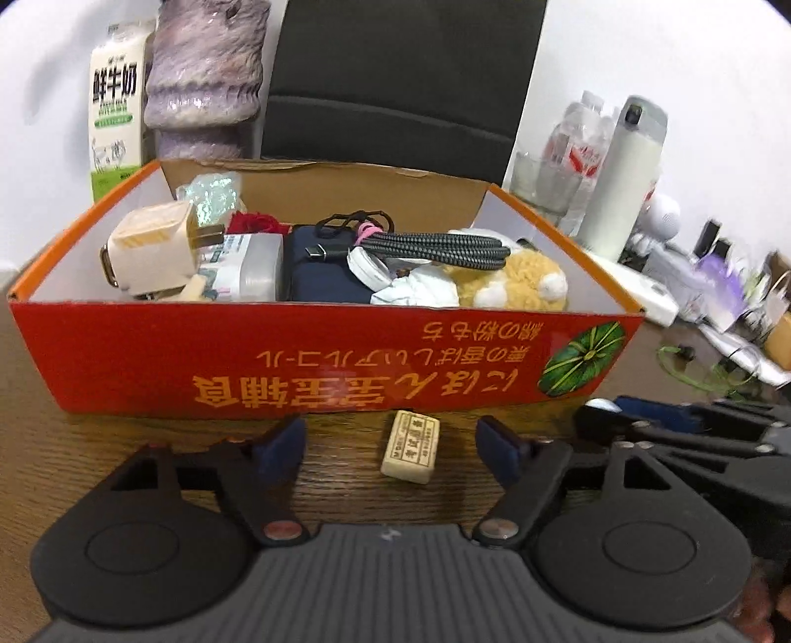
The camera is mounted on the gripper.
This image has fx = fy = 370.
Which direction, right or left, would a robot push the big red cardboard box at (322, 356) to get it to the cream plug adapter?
Left

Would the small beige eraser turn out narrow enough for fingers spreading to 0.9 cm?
No

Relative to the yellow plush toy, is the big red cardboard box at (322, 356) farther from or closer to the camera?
Closer

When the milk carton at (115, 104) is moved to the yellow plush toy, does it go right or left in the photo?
Right

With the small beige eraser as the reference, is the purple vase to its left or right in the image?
Left

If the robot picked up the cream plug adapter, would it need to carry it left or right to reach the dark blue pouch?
Right

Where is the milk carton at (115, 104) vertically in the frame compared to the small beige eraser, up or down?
Up

